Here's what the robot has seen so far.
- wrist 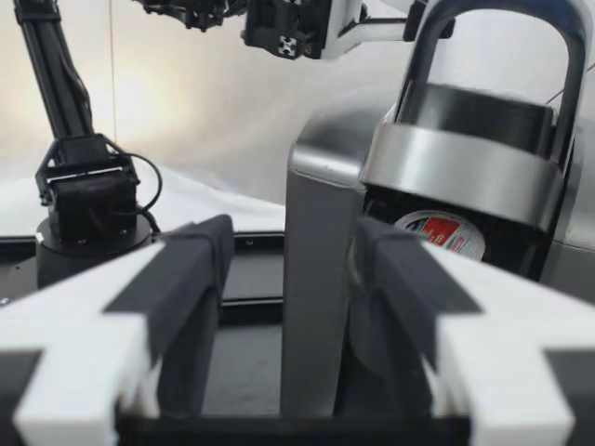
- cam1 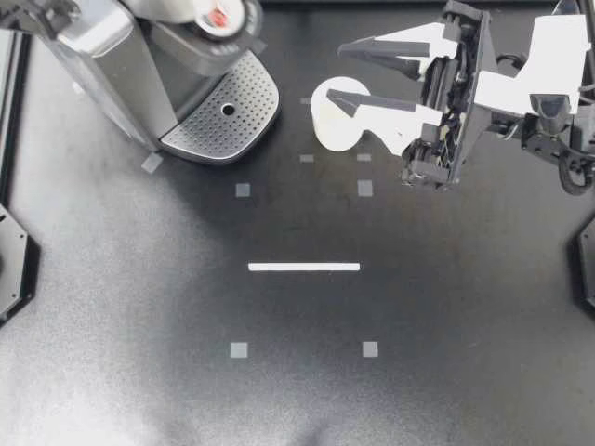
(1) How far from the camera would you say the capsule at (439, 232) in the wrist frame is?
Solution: 11.4 inches
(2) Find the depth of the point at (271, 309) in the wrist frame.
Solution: 28.3 inches
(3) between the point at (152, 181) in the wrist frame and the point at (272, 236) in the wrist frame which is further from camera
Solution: The point at (152, 181) in the wrist frame
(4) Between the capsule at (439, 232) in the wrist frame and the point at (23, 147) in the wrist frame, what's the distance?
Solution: 32.6 inches
